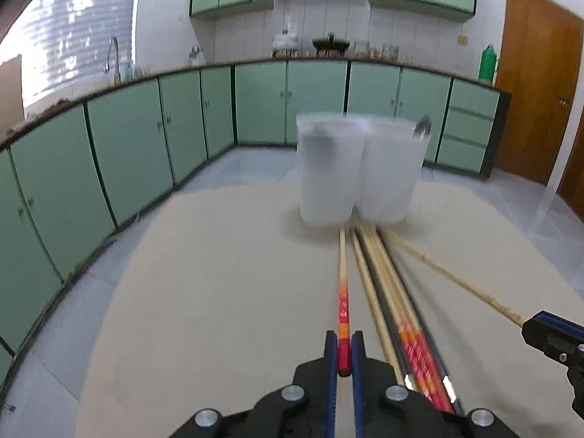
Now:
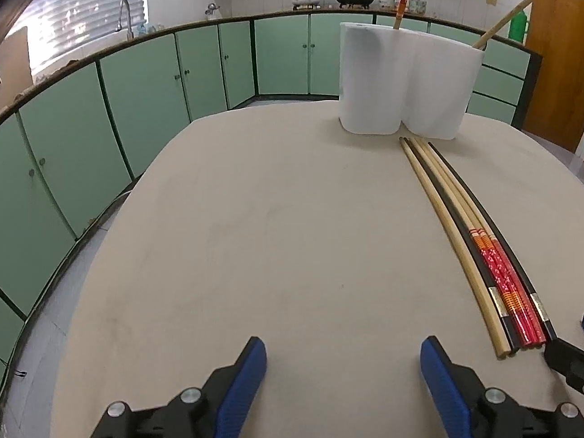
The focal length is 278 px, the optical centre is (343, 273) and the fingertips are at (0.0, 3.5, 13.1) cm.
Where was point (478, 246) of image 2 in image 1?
[402, 340]
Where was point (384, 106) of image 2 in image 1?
[337, 198]
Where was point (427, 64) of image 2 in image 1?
[374, 160]
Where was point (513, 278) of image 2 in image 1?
[429, 366]
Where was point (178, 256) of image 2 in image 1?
[166, 348]
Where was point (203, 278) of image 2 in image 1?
[186, 367]
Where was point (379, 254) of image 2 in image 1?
[317, 352]
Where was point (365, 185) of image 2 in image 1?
[313, 285]
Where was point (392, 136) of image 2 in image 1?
[343, 226]
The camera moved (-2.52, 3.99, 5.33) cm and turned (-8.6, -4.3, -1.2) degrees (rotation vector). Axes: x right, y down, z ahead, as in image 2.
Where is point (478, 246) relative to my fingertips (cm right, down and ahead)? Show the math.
Match in image 1: (402, 340)
Lens distortion: too large to triangulate
Depth by eye ≈ 16.8 cm
Right of the camera ≈ 8.9 cm
Down from the camera ≈ -1.7 cm
Offset = (right, down, depth) - fingertips = (8.9, -1.7, 16.8) - (0.0, 3.5, 13.1) = (8.9, -5.2, 3.7) cm
Is that point where the fingertips would close? no
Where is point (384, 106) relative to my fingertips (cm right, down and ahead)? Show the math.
Match in image 1: (337, 198)
Lens distortion: too large to triangulate
Depth by eye ≈ 24.6 cm
Right of the camera ≈ 4.2 cm
Down from the camera ≈ -17.1 cm
Offset = (right, down, depth) - fingertips = (4.2, -17.1, 24.6) - (0.0, 3.5, 13.1) = (4.2, -20.6, 11.5) cm
Is that point where the fingertips would close? no
